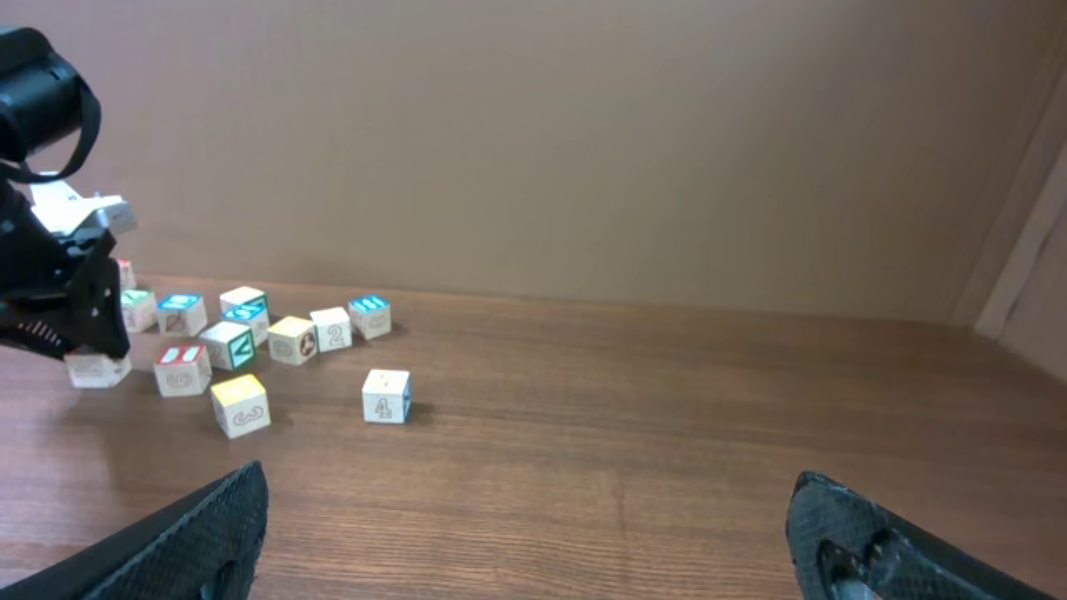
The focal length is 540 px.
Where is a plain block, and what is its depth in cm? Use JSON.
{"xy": [184, 314], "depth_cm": 49.7}
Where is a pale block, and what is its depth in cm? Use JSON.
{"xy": [184, 365], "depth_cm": 41.5}
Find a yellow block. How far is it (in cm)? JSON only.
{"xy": [242, 389], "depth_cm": 38.7}
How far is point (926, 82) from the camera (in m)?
0.543
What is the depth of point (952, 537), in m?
0.343
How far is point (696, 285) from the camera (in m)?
0.637
